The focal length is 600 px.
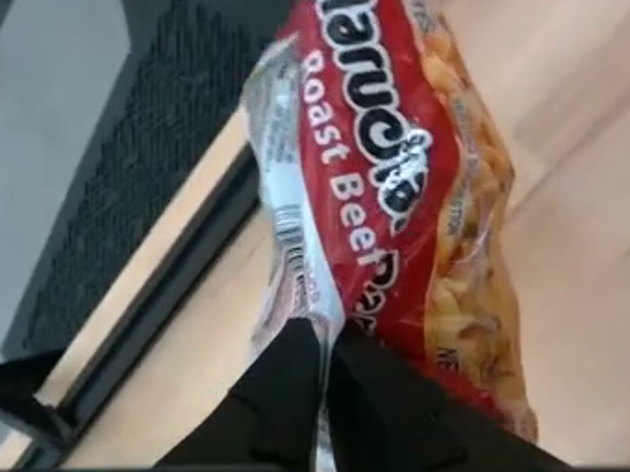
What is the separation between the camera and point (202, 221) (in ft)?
1.07

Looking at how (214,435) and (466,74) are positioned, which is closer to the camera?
(214,435)

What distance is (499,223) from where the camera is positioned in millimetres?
115

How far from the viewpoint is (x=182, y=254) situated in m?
0.33

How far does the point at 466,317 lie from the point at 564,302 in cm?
17.5

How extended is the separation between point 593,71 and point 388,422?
238 millimetres

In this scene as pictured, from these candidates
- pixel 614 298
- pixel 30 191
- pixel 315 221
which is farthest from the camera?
pixel 30 191

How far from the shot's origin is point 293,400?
73 mm

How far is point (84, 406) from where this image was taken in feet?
1.18

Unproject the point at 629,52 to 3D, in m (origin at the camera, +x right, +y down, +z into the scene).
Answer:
(0.128, -0.075, 0.256)

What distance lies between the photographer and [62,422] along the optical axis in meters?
0.35

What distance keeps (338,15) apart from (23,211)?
168.6cm

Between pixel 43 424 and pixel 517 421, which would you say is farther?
pixel 43 424

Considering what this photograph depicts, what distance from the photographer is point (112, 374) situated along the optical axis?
0.35 m

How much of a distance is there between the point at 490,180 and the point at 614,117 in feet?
0.58

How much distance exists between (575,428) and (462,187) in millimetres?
198

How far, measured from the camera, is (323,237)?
10.3 cm

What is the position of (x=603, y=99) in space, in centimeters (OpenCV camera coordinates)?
(11.9, -5.7, 25.9)

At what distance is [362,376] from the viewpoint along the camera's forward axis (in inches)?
3.20

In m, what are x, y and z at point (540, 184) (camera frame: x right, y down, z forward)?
(0.097, -0.022, 0.268)

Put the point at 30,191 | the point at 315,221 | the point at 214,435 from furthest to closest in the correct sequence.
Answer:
the point at 30,191 → the point at 315,221 → the point at 214,435

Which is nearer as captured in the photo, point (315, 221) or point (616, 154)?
point (315, 221)

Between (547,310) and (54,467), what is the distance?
29.3cm
